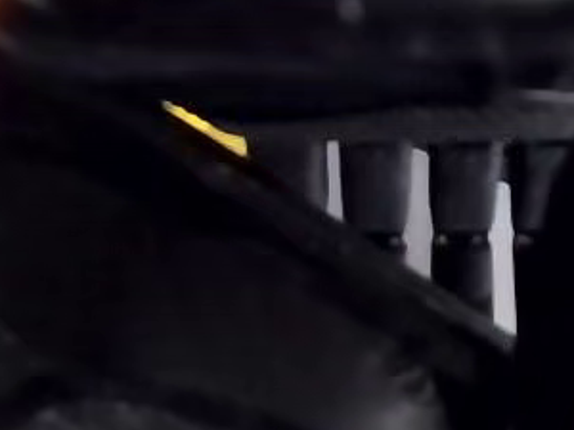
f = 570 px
Question: At what distance from the camera does the surface at 0,375 appear?
Answer: 9.2 cm

Question: Any idea how far the surface at 519,119 is from the surface at 280,115?
Answer: 2.7 cm

Question: Where along the depth axis is the surface at 37,253, counting from the camera?
Answer: 9.1 cm

Question: How much further from the lens than the surface at 134,27 is the surface at 43,163?
Answer: 2.8 cm

